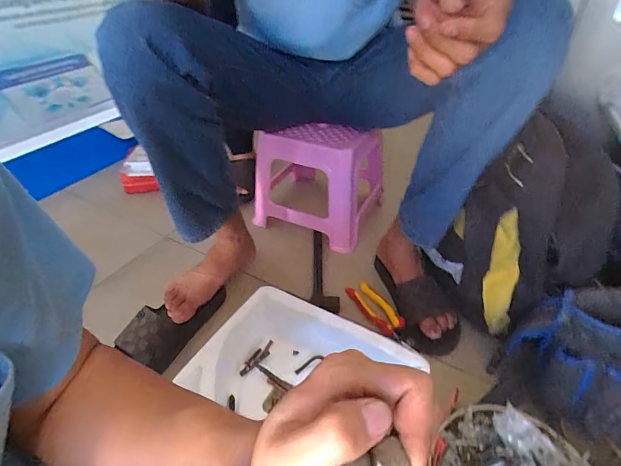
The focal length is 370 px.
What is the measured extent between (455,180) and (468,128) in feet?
0.316

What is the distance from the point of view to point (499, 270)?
0.628 metres

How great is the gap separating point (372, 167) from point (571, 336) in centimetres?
62.3

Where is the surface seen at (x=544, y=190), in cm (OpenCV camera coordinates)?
(32.0, -5.9, 51.1)

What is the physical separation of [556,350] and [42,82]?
1.470 metres

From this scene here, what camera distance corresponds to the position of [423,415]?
0.179 meters

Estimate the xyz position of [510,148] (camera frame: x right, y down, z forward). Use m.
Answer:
(0.308, -0.130, 0.575)

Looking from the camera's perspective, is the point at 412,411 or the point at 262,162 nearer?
the point at 412,411

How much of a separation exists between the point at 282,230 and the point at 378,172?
0.320 meters

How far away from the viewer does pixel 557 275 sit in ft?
1.891

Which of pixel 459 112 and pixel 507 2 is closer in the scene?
pixel 507 2

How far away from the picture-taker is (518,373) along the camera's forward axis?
62.0 centimetres

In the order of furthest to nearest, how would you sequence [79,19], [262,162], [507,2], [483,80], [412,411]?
[79,19] > [262,162] > [483,80] > [507,2] > [412,411]

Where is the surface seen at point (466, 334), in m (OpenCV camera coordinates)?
(0.293, 0.190, 0.703)

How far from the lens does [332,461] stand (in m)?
0.155

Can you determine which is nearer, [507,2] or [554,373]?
[507,2]

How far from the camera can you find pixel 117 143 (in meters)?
1.186

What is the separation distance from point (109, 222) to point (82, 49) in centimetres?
62.8

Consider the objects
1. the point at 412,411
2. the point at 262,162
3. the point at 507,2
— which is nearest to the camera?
the point at 412,411

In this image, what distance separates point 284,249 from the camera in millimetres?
984

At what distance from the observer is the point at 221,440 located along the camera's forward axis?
23.0 centimetres

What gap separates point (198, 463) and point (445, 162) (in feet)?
1.886

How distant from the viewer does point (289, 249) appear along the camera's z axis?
38.45 inches
